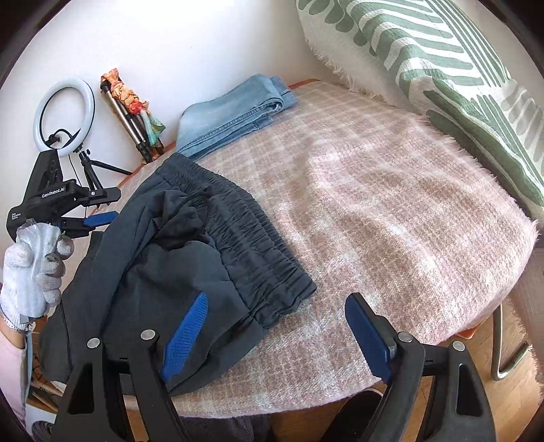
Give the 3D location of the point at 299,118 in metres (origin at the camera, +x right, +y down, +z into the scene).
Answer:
(0.045, -0.204, 0.329)

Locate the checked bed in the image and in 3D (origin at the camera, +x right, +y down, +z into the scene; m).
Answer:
(374, 190), at (0.098, -0.043, 0.187)

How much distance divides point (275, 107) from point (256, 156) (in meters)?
0.128

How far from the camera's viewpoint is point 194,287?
6.25 inches

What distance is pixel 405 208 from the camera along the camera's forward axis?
0.538 feet

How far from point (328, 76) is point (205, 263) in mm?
663

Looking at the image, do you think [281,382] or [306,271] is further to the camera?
[306,271]

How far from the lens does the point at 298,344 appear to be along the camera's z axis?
13.7 cm

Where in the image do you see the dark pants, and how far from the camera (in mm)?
[190,258], 174 mm

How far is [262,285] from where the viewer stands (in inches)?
6.05

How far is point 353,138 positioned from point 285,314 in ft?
0.766

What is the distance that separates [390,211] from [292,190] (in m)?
0.105

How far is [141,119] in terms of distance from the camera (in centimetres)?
42.6

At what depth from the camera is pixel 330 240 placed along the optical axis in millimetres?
173

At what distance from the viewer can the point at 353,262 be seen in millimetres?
156

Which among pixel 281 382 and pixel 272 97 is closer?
pixel 281 382

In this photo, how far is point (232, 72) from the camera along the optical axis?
457 millimetres

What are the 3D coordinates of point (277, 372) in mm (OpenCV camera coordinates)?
(2, 101, 130)
